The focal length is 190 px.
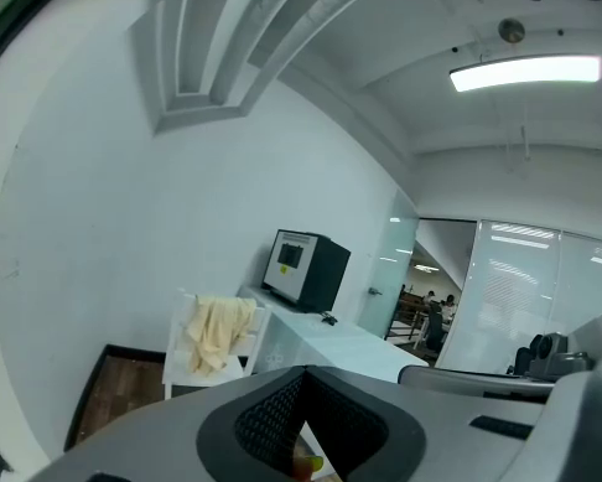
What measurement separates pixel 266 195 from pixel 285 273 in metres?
0.657

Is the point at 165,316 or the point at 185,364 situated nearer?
the point at 185,364

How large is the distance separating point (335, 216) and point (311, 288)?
96.0 centimetres

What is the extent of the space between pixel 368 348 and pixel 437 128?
329.1cm

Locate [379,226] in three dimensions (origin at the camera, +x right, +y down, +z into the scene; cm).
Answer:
(97.3, -20.3, 223.7)

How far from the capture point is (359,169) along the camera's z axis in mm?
2016

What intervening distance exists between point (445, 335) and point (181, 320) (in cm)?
410.9

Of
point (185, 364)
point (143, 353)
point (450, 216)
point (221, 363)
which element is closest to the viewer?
point (221, 363)

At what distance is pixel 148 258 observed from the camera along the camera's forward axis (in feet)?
3.405

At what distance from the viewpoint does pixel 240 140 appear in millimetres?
1334

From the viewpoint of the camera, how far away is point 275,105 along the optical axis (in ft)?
4.795

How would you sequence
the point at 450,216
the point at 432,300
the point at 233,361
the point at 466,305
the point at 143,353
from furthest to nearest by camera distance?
the point at 432,300 > the point at 450,216 > the point at 466,305 > the point at 143,353 > the point at 233,361

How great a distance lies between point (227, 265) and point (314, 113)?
1.596 metres

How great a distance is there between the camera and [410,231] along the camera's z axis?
2.676 meters

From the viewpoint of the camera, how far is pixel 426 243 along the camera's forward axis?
3.160 meters

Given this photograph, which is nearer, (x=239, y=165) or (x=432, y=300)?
(x=239, y=165)

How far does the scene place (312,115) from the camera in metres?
1.664

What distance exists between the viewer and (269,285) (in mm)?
1296

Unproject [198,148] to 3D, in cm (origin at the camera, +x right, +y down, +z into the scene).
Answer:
(-70.1, -66.5, 118.0)

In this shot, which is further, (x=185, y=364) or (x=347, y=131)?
(x=347, y=131)

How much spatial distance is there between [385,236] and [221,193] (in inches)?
77.83

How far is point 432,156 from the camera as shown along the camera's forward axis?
8.893 ft

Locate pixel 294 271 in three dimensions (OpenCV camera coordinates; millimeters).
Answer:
(-43, 192, 1145)
